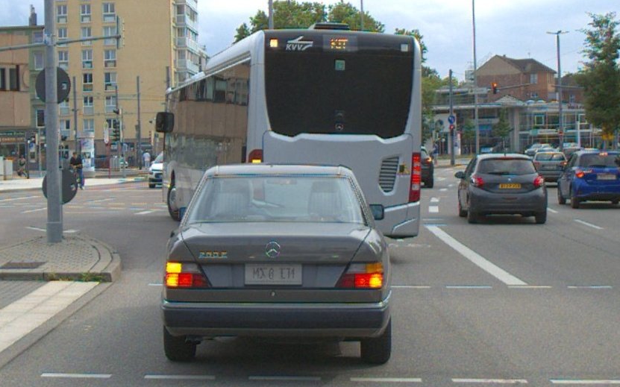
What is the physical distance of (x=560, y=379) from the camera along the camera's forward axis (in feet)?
27.8

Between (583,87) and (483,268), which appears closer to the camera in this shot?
(483,268)

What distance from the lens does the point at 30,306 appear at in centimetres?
1216

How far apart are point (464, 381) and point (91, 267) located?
7.84 m

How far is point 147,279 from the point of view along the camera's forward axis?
15004 millimetres

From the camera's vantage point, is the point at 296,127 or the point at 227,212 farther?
the point at 296,127

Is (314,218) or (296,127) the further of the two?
(296,127)

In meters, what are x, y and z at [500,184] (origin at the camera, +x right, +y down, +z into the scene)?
(3.98, -0.19, 25.50)

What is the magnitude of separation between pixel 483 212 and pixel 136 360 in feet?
58.4

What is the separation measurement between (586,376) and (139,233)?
1551cm

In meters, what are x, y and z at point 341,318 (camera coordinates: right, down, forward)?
(0.20, 0.76, 7.81)

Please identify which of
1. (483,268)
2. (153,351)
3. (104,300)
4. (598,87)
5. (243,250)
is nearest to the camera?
(243,250)

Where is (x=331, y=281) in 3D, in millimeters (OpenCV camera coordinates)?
(139, 547, 7901)

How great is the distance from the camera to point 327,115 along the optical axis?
54.9ft

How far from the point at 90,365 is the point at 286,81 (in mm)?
8104

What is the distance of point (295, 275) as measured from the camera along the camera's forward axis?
790cm

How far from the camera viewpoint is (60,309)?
39.3ft

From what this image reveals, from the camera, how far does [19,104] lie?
2494 inches

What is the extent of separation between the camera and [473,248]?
19782 millimetres

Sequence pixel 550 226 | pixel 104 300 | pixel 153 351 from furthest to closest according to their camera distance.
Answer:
1. pixel 550 226
2. pixel 104 300
3. pixel 153 351

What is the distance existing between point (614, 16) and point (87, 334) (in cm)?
4388

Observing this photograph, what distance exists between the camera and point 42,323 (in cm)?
1096

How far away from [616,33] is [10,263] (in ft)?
131
